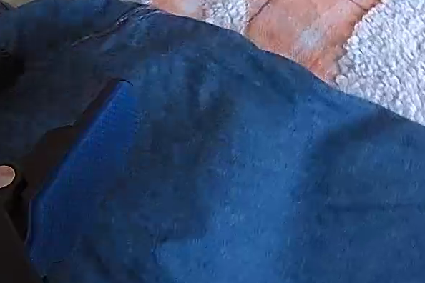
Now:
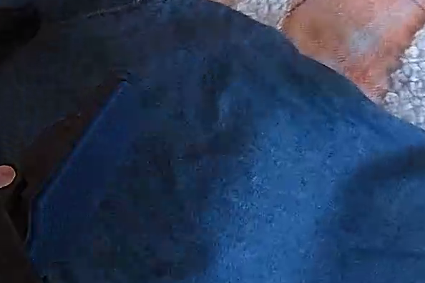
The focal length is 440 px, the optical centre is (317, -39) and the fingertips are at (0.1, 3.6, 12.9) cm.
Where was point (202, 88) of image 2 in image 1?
[183, 84]
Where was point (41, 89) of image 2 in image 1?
[37, 111]
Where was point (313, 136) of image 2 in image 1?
[279, 116]
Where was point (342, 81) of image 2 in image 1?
[299, 69]
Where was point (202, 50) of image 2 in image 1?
[180, 53]
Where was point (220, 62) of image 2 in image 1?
[196, 62]
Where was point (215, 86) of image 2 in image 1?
[194, 82]
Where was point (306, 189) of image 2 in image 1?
[279, 159]
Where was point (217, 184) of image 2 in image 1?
[204, 160]
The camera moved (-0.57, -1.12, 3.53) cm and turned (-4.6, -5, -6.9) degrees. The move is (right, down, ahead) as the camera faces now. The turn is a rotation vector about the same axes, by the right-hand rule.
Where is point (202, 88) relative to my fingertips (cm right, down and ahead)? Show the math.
In image 1: (183, 84)
Lens distortion: significant, but it mostly cancels in the depth
With the camera's turn undone = (183, 84) rotated by (4.6, 5, 6.9) degrees = (215, 30)
Shift in y = 30 - 88 = -58 px
Pixels from centre = 30 - (-39) = 69 px
Depth = (focal length × move down - pixels from centre × move ahead) / shift = (440 × (-1.12) - 69 × 3.53) / (-58) = (-492.8 - 243.57) / (-58) = -736.37 / (-58) = 12.7 cm
Right of the camera ≈ -3.5 cm
Down from the camera ≈ 3.9 cm
Offset = (right, down, depth) - fingertips = (-3.5, 3.9, 12.7) - (0.1, 3.6, 12.9) = (-3.6, 0.3, -0.2) cm
Would the fingertips close on that exact spot? maybe
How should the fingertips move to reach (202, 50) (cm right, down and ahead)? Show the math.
In image 1: (180, 53)
Lens distortion: small
With the camera's turn undone = (180, 53) rotated by (4.6, 5, 6.9) degrees = (215, 1)
Shift in y = 1 - 50 = -49 px
Pixels from centre = 1 - (-39) = 40 px
Depth = (focal length × move down - pixels from centre × move ahead) / shift = (440 × (-1.12) - 40 × 3.53) / (-49) = (-492.8 - 141.2) / (-49) = -634 / (-49) = 12.9 cm
Right of the camera ≈ -3.5 cm
Down from the camera ≈ 2.7 cm
Offset = (right, down, depth) - fingertips = (-3.5, 2.7, 12.9) - (0.1, 3.6, 12.9) = (-3.6, -0.9, 0.0) cm
Would the fingertips close on that exact spot? maybe
